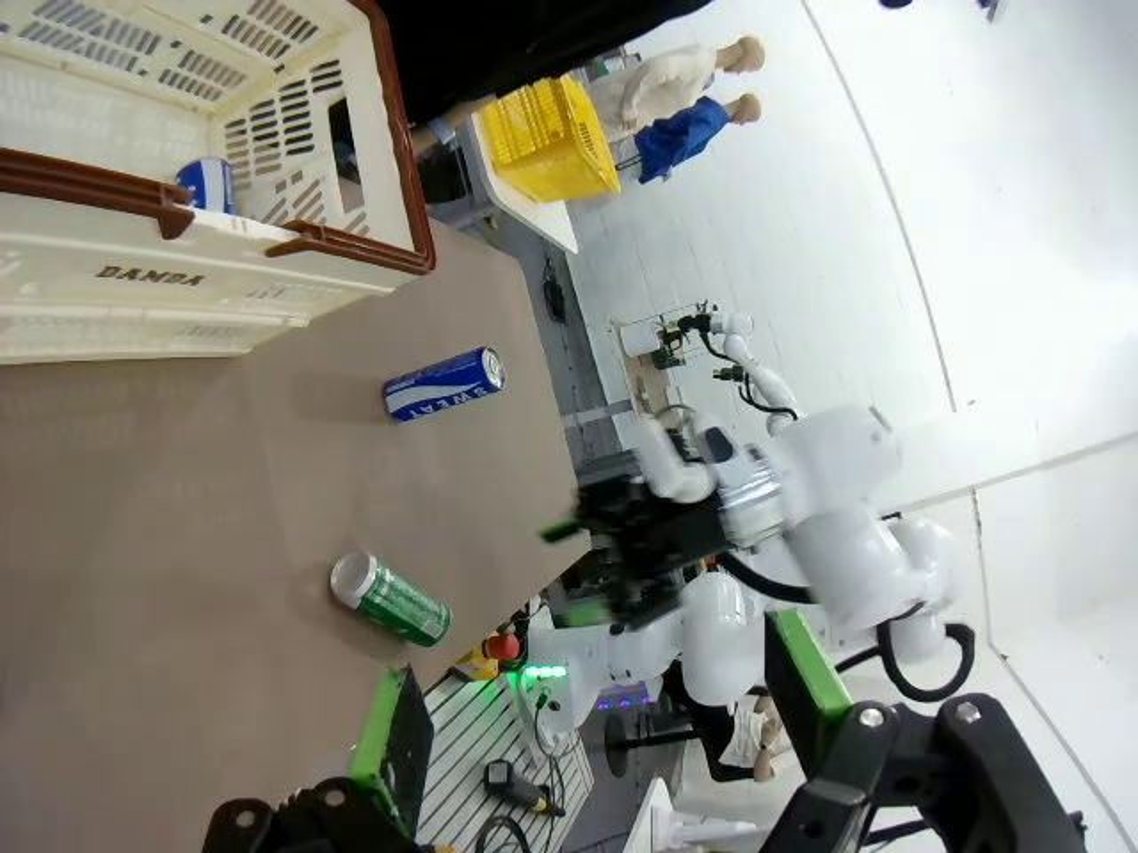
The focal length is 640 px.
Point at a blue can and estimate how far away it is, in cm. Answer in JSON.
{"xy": [468, 377], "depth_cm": 69.0}
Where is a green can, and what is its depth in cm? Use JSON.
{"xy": [365, 585], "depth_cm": 54.6}
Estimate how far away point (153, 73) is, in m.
0.402
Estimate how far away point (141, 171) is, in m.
0.419
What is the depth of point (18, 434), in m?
0.291
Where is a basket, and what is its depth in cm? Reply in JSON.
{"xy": [543, 128], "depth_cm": 123.4}
